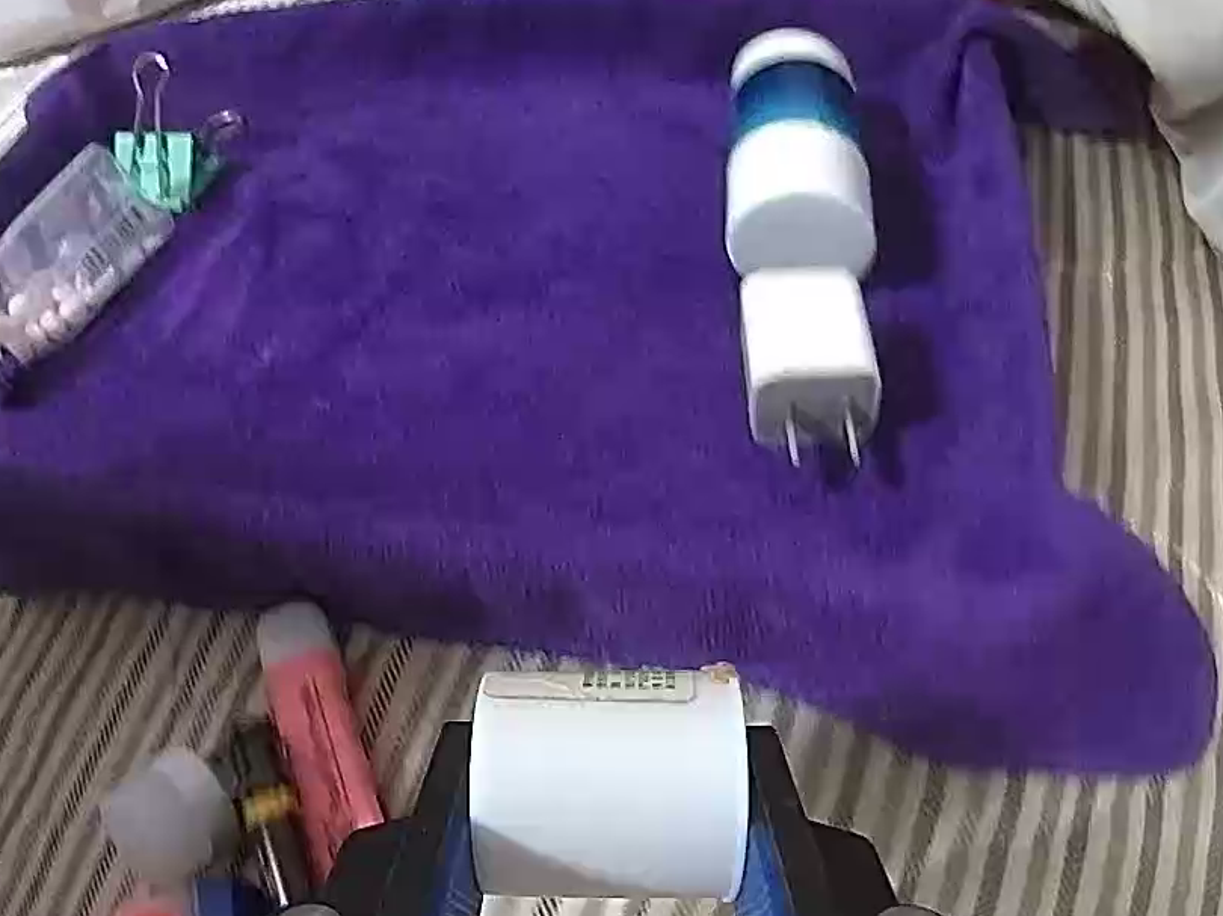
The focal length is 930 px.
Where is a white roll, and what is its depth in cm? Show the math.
Location: (610, 779)
Edge pixels: (470, 782), (748, 782)
Span in the image = 748 − 470 = 278 px
True span ≈ 3.1 cm
Distance = focal length × true span / span in the image = 930 × 3.1 / 278 = 10.4 cm
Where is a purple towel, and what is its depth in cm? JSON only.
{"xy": [426, 378], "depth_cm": 22.4}
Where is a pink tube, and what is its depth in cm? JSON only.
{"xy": [292, 636], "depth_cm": 18.3}
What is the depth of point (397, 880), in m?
0.081
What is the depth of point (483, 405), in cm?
21.8
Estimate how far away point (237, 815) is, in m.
0.162
